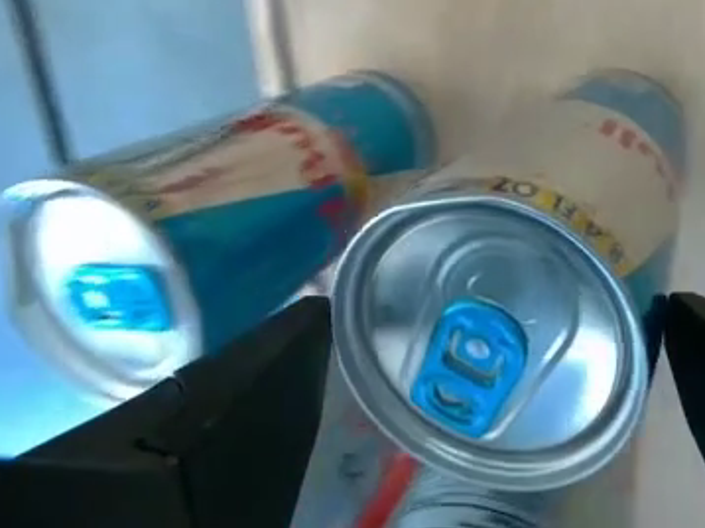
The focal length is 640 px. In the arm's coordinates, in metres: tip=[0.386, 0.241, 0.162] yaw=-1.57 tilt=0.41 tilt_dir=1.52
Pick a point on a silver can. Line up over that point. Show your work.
Silver can: at (481, 347)
Where the gripper would land: (504, 325)
Gap right in the image ≈ -0.001 m
Gap up in the image ≈ 0.000 m
Image right, in the arm's axes = (cos(yaw), sin(yaw)) = (cos(-1.57), sin(-1.57)) = (0.001, -1.000)
Image up, in the arm's axes = (-sin(yaw), cos(yaw)) = (1.000, 0.001)
Move = gap right × image right + gap up × image up = -0.001 × (0.001, -1.000) + 0.000 × (1.000, 0.001) = (0.000, 0.001) m
New position = tip + move = (0.386, 0.241) + (0.000, 0.001) = (0.386, 0.242) m
Distance to move = √(0.000² + 0.001²) = 0.001 m
Lined up before the move (within 0.02 m)? 0.001 < 0.02, so yes
